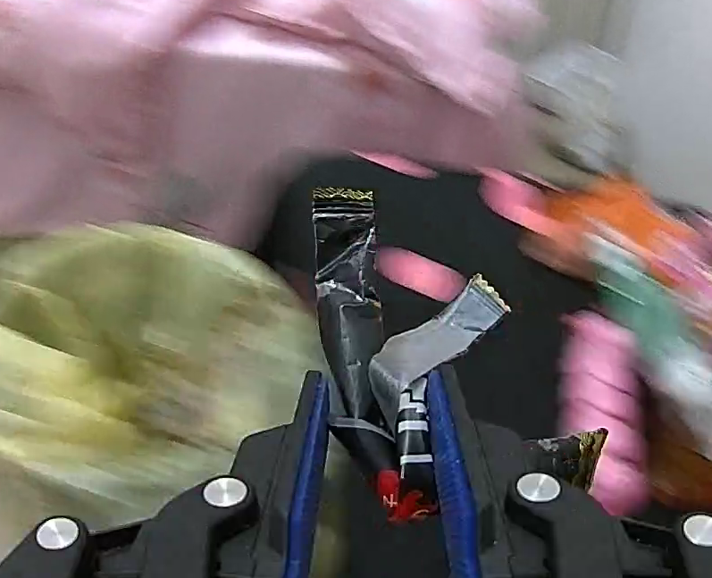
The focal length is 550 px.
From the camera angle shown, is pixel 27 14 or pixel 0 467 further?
pixel 27 14

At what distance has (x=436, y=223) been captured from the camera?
43.5 centimetres

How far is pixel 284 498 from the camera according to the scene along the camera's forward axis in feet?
0.264

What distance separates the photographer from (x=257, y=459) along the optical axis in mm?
91

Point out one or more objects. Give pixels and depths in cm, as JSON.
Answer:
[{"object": "crumpled yellow-green bag", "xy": [130, 348], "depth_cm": 38.6}]

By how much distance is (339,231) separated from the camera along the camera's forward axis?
153 millimetres

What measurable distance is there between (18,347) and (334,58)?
0.416 metres

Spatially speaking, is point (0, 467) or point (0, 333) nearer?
point (0, 467)

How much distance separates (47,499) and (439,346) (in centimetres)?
22.2

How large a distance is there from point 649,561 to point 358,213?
4.63 inches

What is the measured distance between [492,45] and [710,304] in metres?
0.353

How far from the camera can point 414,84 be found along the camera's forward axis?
53.8 cm

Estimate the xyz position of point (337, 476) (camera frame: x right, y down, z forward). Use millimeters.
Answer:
(-9, 91, 255)

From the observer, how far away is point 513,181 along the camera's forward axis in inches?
20.80

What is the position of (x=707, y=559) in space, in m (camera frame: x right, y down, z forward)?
(0.047, 0.038, 0.056)

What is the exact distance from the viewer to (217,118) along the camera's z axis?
58.4 centimetres

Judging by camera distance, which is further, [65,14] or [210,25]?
[210,25]

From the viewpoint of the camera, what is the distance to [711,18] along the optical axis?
3.975 feet
